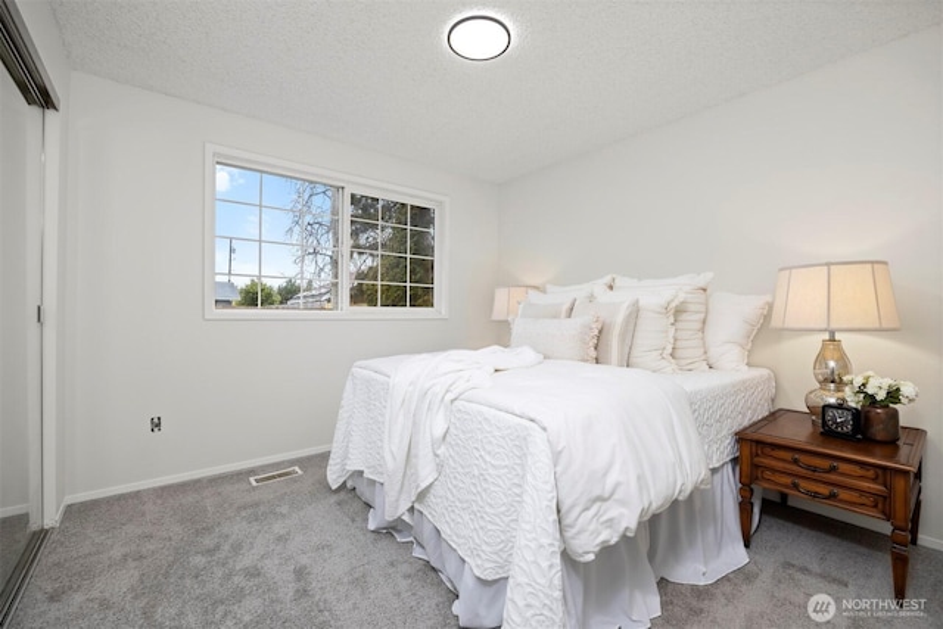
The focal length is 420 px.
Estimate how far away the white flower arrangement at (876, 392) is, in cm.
175.9
